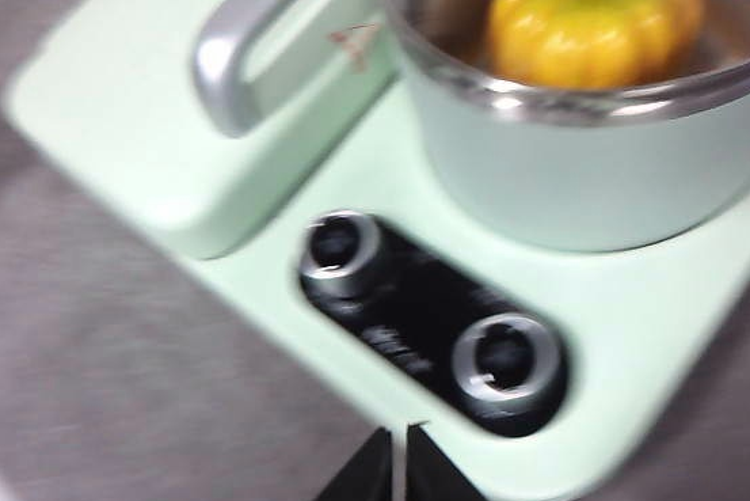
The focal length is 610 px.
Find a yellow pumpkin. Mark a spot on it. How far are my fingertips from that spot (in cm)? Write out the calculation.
Where the fingertips would meet: pixel (401, 447), depth ≈ 12.3 cm
Yellow pumpkin: pixel (562, 31), depth ≈ 23.3 cm
Ahead = object depth - fingertip depth = 23.3 - 12.3 = 11.0 cm
Right of the fingertips ≈ 6.2 cm
Down from the fingertips ≈ -13.2 cm
Straight-line distance = sqrt(ahead^2 + right^2 + down^2) = sqrt(11.0^2 + 6.2^2 + (-13.2)^2) = 18.3 cm
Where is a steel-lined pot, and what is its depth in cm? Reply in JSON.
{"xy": [570, 170], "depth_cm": 20.1}
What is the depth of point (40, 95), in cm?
31.4
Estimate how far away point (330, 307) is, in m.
0.261
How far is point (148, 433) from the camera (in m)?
0.321
